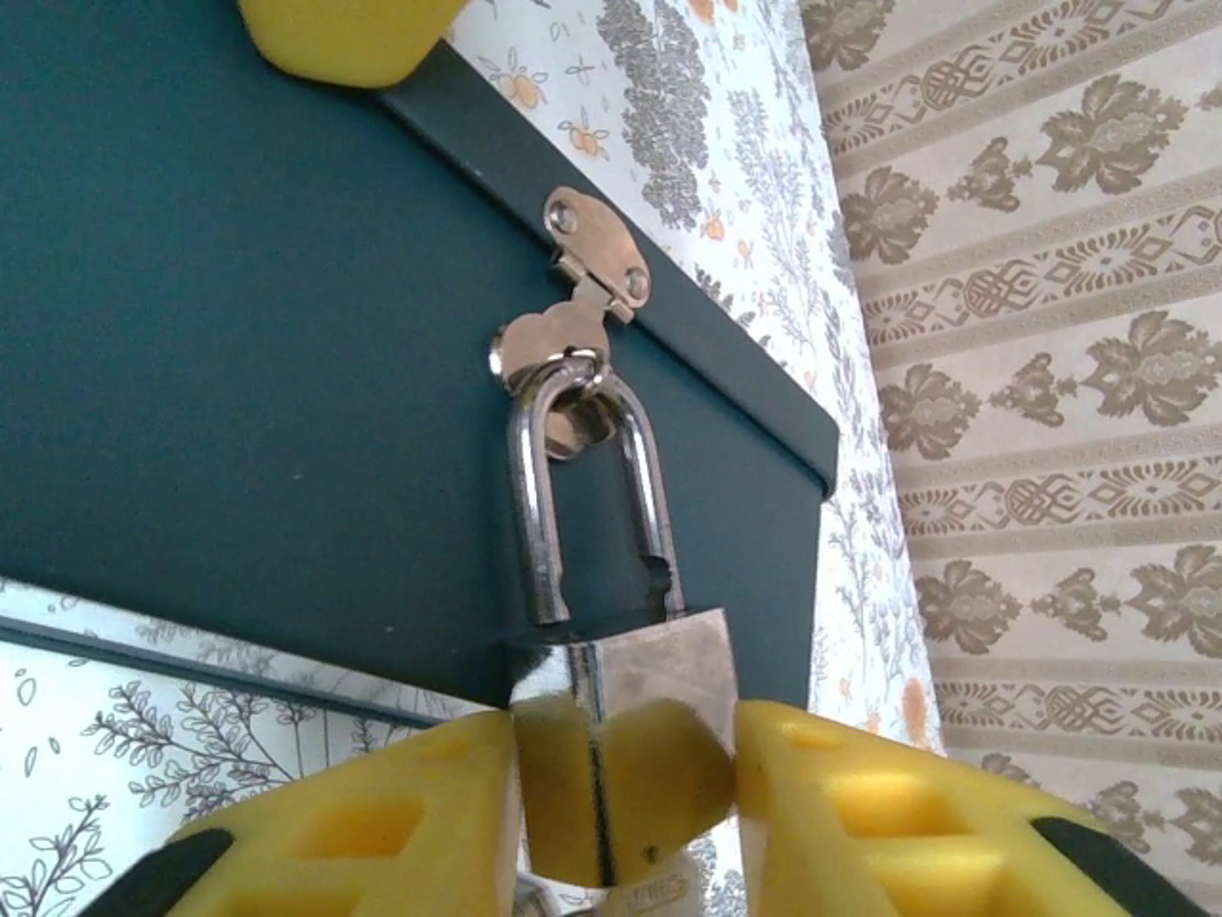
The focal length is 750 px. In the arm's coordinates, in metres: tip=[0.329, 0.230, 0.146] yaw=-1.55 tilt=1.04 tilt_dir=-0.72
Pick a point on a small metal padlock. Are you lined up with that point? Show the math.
Small metal padlock: at (640, 660)
Going straight down, the gripper lands at: (626, 742)
Offset right in the picture ~ -0.010 m
Offset up in the picture ~ 0.010 m
Picture right, in the arm's axes = (cos(yaw), sin(yaw)) = (cos(-1.55), sin(-1.55)) = (0.021, -1.000)
Picture up, in the arm's axes = (-sin(yaw), cos(yaw)) = (1.000, 0.021)
Move = offset right * picture right + offset up * picture up = -0.010 * (0.021, -1.000) + 0.010 * (1.000, 0.021) = (0.010, 0.010) m
New position = tip + move = (0.329, 0.230) + (0.010, 0.010) = (0.339, 0.240) m
Distance to move = sqrt(0.010**2 + 0.010**2) = 0.014 m
Lined up (within 0.02 m)? 0.014 < 0.02, so yes
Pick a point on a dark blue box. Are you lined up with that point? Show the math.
Dark blue box: at (230, 344)
Going straight down, the gripper lands at: (626, 742)
Offset right in the picture ~ -0.049 m
Offset up in the picture ~ 0.040 m
Picture right, in the arm's axes = (cos(yaw), sin(yaw)) = (cos(-1.55), sin(-1.55)) = (0.021, -1.000)
Picture up, in the arm's axes = (-sin(yaw), cos(yaw)) = (1.000, 0.021)
Move = offset right * picture right + offset up * picture up = -0.049 * (0.021, -1.000) + 0.040 * (1.000, 0.021) = (0.039, 0.050) m
New position = tip + move = (0.329, 0.230) + (0.039, 0.050) = (0.368, 0.280) m
Distance to move = sqrt(0.039**2 + 0.050**2) = 0.063 m
Lined up (within 0.02 m)? 0.063 >= 0.02, so no
